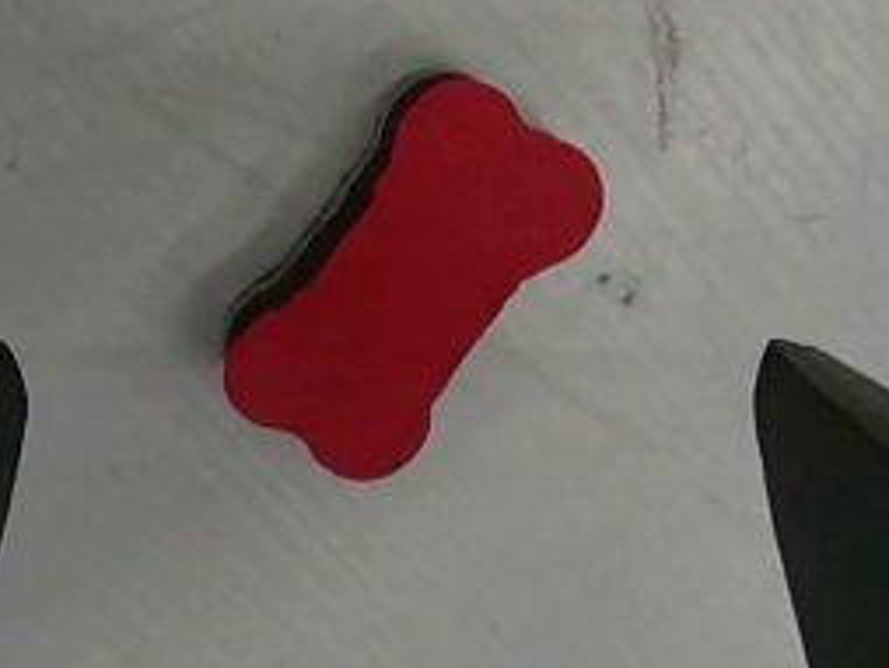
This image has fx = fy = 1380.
what is distance of the red eraser seen at (467, 197) to the camera
23.6 centimeters.

Would the red eraser seen at (467, 197) make it through a 5 centimeters-wide passage?
Yes.

The length of the red eraser seen at (467, 197) is what?
6.8 centimeters.

